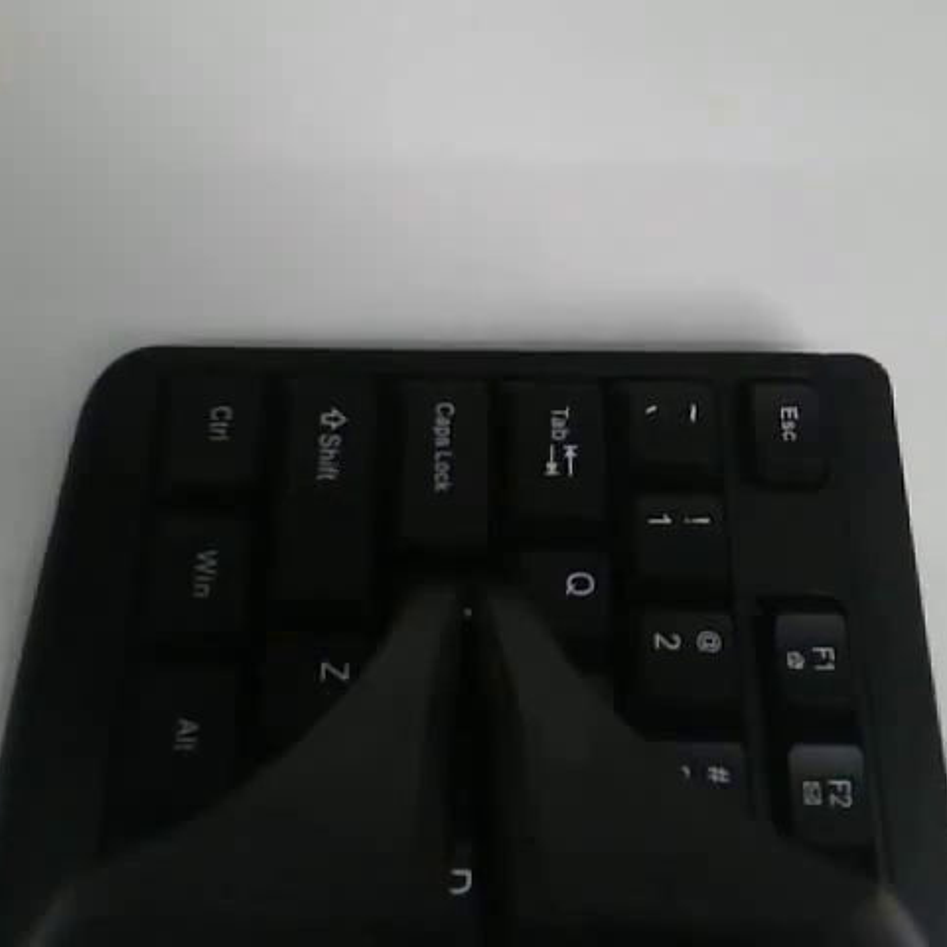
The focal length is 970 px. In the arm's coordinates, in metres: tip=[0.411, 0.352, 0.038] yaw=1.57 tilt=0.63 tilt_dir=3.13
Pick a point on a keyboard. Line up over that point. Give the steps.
Keyboard: pixel (695, 511)
Spot straight below the gripper: (454, 705)
Gap right in the image: about 0.038 m
Gap up in the image: about 0.030 m
Image right, in the arm's axes = (cos(yaw), sin(yaw)) = (cos(1.57), sin(1.57)) = (0.001, 1.000)
Image up, in the arm's axes = (-sin(yaw), cos(yaw)) = (-1.000, 0.001)
Move = gap right * image right + gap up * image up = 0.038 * (0.001, 1.000) + 0.030 * (-1.000, 0.001) = (-0.030, 0.038) m
New position = tip + move = (0.411, 0.352) + (-0.030, 0.038) = (0.381, 0.390) m
Length of the move = sqrt((-0.030)^2 + 0.038^2) = 0.048 m
Lined up before the move (within 0.02 m)? 0.048 >= 0.02, so no
